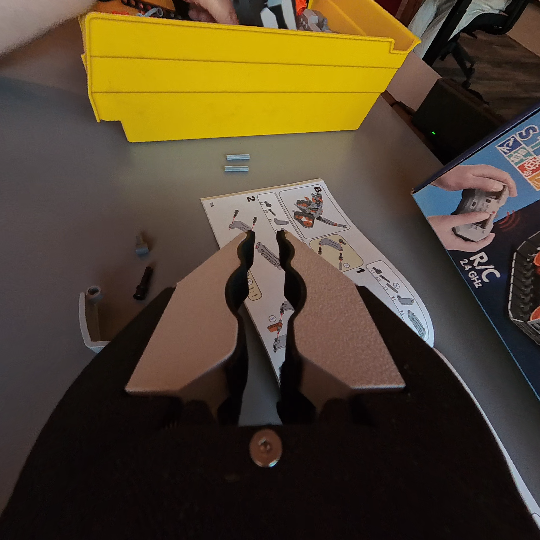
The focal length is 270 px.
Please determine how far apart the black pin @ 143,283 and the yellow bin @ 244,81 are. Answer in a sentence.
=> The real-world distance between the black pin @ 143,283 and the yellow bin @ 244,81 is approximately 0.188 m.
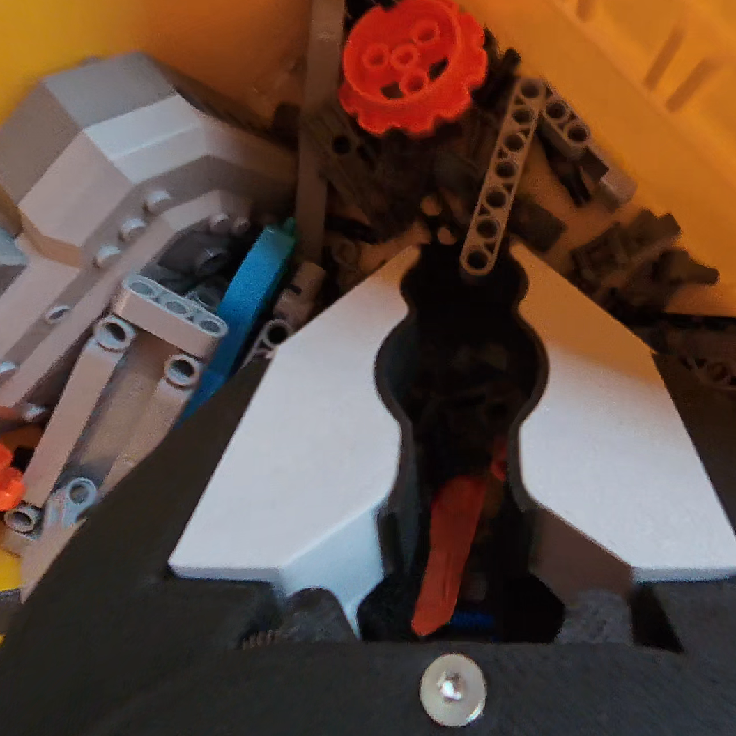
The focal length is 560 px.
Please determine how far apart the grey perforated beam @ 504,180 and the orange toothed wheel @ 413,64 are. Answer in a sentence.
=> The real-world distance between the grey perforated beam @ 504,180 and the orange toothed wheel @ 413,64 is approximately 0.040 m.
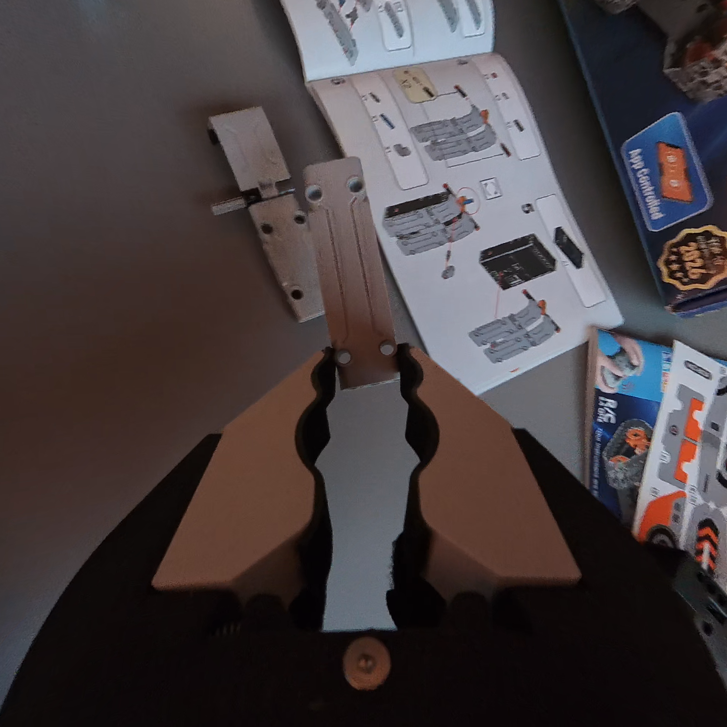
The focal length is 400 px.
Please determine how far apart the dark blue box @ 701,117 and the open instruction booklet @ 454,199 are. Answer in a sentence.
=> The real-world distance between the dark blue box @ 701,117 and the open instruction booklet @ 454,199 is approximately 0.120 m.
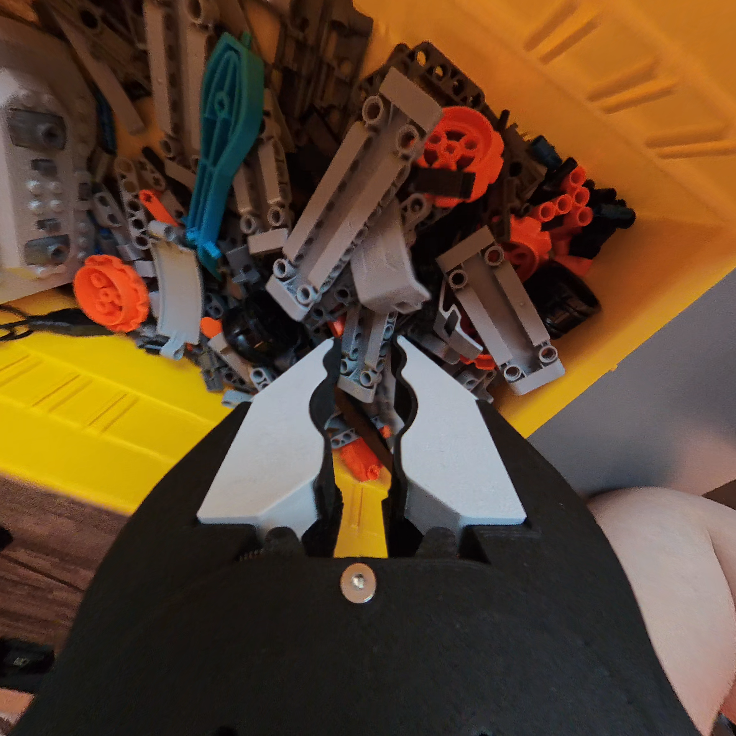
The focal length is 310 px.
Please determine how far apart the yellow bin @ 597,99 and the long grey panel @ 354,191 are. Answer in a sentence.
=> The real-world distance between the yellow bin @ 597,99 and the long grey panel @ 354,191 is approximately 0.073 m.
